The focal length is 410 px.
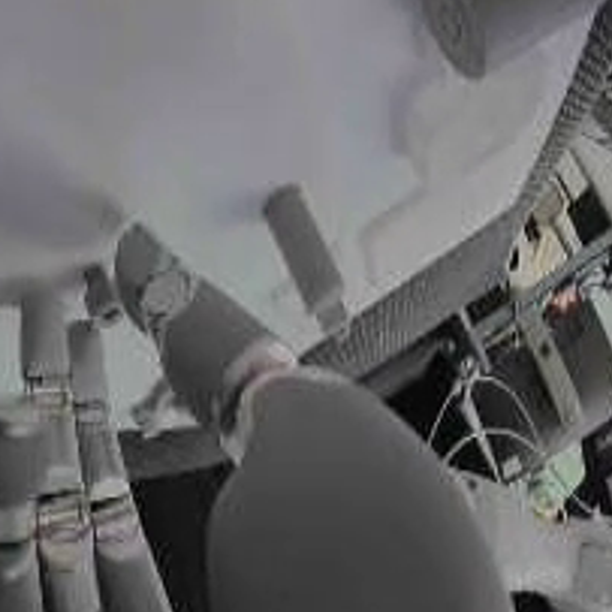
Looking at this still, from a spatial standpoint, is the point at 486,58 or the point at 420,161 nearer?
the point at 486,58

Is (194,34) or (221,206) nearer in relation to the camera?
(194,34)

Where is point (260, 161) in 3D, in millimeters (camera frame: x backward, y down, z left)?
(-154, -44, 15)

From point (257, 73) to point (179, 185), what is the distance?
0.040m

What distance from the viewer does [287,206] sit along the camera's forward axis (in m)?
0.152

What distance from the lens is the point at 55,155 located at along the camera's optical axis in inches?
3.53

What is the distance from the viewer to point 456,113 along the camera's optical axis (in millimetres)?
190

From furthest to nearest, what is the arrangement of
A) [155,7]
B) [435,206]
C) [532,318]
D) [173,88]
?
1. [532,318]
2. [435,206]
3. [173,88]
4. [155,7]

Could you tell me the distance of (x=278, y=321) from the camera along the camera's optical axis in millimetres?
292

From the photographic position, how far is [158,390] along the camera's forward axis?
0.262 metres

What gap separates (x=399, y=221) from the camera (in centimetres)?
26.3

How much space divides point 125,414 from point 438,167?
0.810ft

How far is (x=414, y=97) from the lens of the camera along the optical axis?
0.581 feet

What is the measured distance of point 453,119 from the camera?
0.193m

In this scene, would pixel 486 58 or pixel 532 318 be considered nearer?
pixel 486 58

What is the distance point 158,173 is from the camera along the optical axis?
12.3cm

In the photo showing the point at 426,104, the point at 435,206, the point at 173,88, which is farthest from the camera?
the point at 435,206

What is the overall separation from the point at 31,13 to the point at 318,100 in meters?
0.101

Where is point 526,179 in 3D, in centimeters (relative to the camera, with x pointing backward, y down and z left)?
(-35.4, -9.6, -20.1)

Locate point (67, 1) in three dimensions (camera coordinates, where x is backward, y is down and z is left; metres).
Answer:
(-0.066, -0.052, 0.042)

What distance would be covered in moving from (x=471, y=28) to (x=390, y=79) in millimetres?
48

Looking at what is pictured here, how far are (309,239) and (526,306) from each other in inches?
54.26

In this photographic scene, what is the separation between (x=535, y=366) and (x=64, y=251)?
4.908ft
